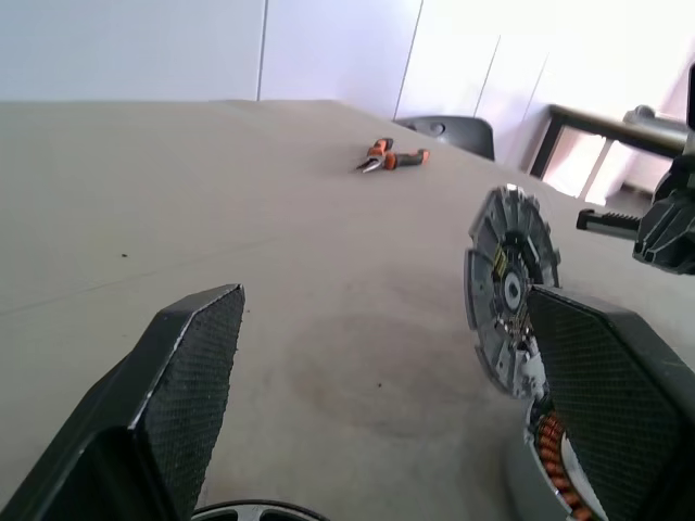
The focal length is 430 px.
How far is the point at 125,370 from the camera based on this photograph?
0.064 m

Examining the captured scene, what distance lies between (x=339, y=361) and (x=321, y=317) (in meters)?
0.038

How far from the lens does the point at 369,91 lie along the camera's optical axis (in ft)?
3.078

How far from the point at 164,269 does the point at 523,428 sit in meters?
0.229

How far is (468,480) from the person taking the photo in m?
0.185

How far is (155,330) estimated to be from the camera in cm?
7.3

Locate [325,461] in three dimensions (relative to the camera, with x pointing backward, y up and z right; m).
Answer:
(-0.181, -0.086, -0.008)

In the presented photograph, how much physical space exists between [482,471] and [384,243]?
0.210 metres

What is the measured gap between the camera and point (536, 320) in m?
0.098

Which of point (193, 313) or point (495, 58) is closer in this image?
point (193, 313)

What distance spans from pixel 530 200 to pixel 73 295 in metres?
0.254

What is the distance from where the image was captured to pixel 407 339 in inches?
10.34

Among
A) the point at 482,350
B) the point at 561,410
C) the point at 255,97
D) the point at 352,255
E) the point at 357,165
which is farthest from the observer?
the point at 255,97

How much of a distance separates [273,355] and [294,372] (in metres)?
0.017

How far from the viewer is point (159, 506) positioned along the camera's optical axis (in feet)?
0.204

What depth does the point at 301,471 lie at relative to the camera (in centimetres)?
17.6

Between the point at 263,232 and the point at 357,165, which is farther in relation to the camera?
the point at 357,165

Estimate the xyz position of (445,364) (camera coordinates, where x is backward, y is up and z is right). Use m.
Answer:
(-0.249, -0.060, 0.060)

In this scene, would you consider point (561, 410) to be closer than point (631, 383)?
No

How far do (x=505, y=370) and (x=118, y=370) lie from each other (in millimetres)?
162

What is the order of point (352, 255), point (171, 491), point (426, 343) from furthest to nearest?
point (352, 255) → point (426, 343) → point (171, 491)

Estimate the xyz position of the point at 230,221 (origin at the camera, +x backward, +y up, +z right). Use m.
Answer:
(-0.350, 0.033, -0.093)

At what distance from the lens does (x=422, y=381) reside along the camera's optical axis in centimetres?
23.3
